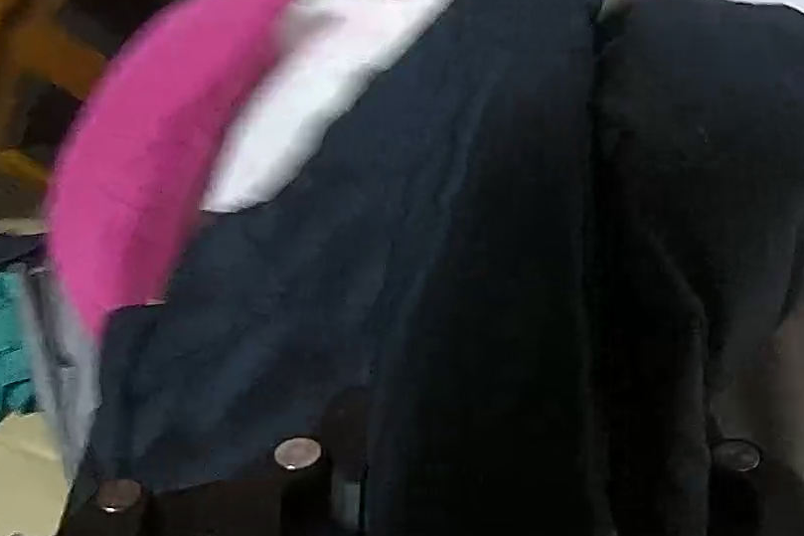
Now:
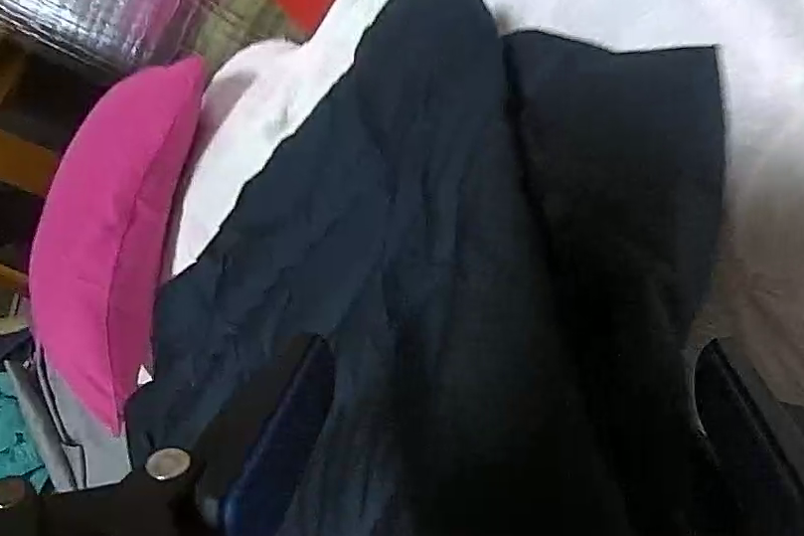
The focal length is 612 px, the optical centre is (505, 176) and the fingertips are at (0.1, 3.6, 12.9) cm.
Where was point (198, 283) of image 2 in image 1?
[250, 227]
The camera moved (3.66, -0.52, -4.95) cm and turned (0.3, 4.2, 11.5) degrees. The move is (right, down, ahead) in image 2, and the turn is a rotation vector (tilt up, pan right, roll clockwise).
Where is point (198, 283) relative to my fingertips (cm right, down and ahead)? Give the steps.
In image 1: (250, 227)
Lens distortion: too large to triangulate
Depth ≈ 31.9 cm
Right of the camera ≈ -17.8 cm
Down from the camera ≈ 6.2 cm
From the fingertips = (right, down, depth) - fingertips = (-17.8, 6.2, 31.9) - (0.1, 3.6, 12.9) = (-17.9, 2.6, 19.0) cm
Between the fingers? no
